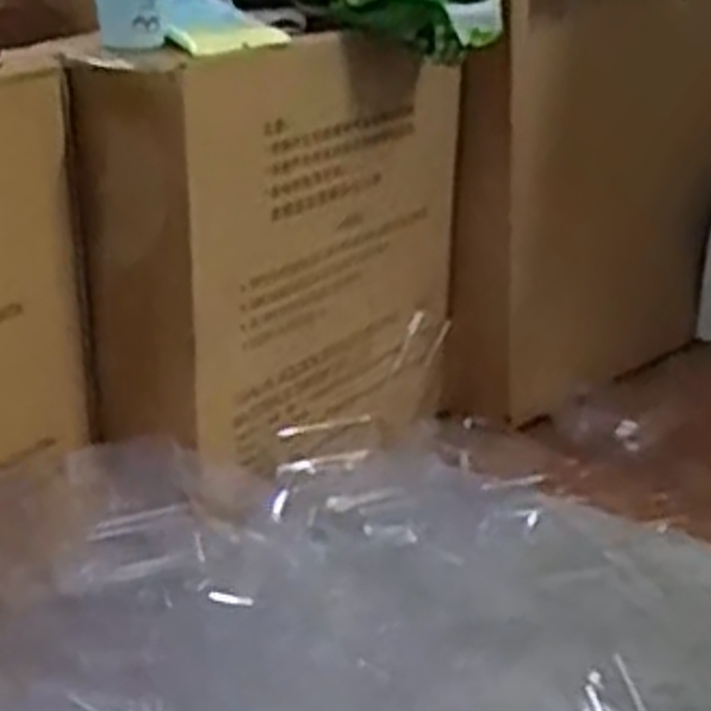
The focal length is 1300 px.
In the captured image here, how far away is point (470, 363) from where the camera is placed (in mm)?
893

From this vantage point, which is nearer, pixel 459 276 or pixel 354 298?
pixel 354 298

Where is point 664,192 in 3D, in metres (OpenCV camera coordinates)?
(0.246, -0.130, 1.057)

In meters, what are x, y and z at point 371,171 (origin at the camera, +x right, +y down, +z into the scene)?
(0.009, -0.110, 0.777)

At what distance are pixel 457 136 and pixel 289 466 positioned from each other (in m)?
0.266

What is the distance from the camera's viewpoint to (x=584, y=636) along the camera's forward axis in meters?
0.632

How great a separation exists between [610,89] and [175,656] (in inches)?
22.39

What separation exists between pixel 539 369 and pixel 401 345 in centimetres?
12.4

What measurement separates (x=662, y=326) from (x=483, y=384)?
0.276m

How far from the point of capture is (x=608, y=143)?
96.6cm

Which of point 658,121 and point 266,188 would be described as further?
point 658,121

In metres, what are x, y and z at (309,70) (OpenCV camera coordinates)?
(-0.025, -0.152, 0.693)

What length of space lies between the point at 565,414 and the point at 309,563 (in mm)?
334

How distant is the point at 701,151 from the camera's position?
3.538 ft

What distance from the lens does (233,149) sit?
0.644 metres

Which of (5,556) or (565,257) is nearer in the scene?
(5,556)

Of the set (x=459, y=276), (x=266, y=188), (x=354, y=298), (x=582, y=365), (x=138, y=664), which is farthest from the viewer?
(x=582, y=365)

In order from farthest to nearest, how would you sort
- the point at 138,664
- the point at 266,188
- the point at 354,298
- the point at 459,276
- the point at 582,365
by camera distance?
the point at 582,365 → the point at 459,276 → the point at 354,298 → the point at 266,188 → the point at 138,664

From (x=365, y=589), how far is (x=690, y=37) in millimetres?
557

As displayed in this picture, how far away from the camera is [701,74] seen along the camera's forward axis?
40.76 inches

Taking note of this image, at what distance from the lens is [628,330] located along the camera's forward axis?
106.4cm

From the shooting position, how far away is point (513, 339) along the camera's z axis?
0.889 m

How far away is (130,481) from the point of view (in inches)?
23.91
